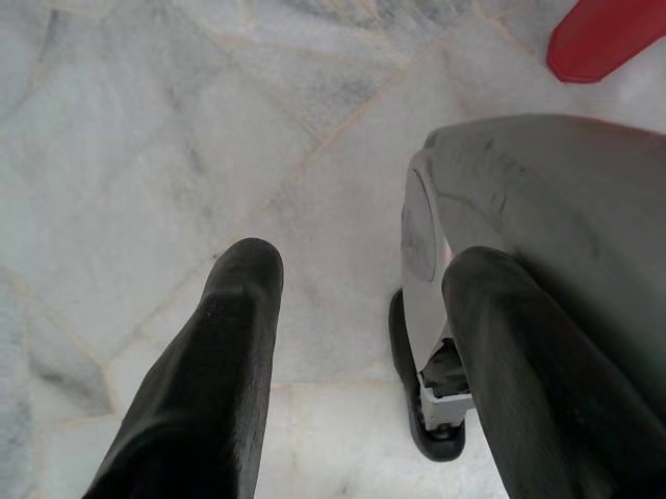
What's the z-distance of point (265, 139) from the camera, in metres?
I'd estimate 0.531 metres.
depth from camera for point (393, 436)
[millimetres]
It's 521 millimetres away.
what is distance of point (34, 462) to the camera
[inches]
That's 21.0 inches.
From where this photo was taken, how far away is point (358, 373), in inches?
The depth is 20.6 inches.
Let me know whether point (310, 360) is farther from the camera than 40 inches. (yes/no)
No
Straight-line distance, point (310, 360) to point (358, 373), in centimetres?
That's roughly 6.2 centimetres.
